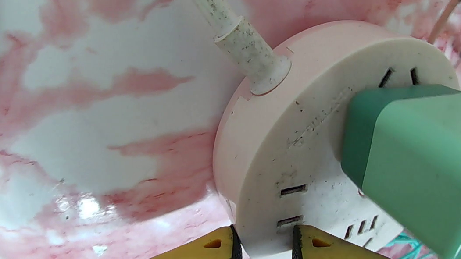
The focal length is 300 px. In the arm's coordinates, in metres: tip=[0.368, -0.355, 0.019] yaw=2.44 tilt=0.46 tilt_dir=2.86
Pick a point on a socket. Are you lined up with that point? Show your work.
Socket: pixel (273, 111)
Spot straight below the gripper: (249, 228)
Offset right in the picture ≈ 0.004 m
Offset up in the picture ≈ 0.044 m
Picture right, in the arm's axes = (cos(yaw), sin(yaw)) = (cos(2.44), sin(2.44)) = (-0.764, 0.645)
Picture up, in the arm's axes = (-sin(yaw), cos(yaw)) = (-0.645, -0.764)
Move = offset right × picture right + offset up × picture up = 0.004 × (-0.764, 0.645) + 0.044 × (-0.645, -0.764) = (-0.031, -0.031) m
Target = tip + move = (0.368, -0.355) + (-0.031, -0.031) = (0.337, -0.386) m
Distance to move = √((-0.031)² + (-0.031)²) = 0.044 m
Lined up (within 0.02 m)? 0.044 ≥ 0.02, so no
